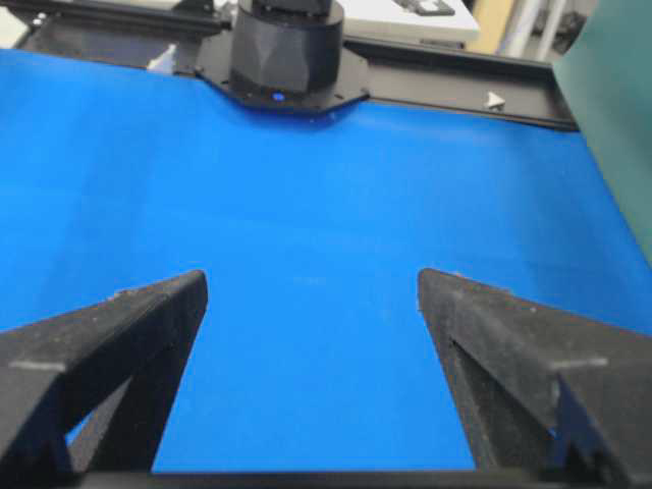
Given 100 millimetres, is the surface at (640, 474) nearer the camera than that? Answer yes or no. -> Yes.
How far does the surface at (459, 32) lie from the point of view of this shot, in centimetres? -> About 111.2 centimetres.
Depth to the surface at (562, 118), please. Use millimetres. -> 818 millimetres from the camera.
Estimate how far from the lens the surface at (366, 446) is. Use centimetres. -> Its depth is about 43.0 centimetres.
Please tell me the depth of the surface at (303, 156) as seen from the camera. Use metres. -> That's 0.669 metres.
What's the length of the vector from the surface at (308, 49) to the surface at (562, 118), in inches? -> Somewhere around 13.2 inches.
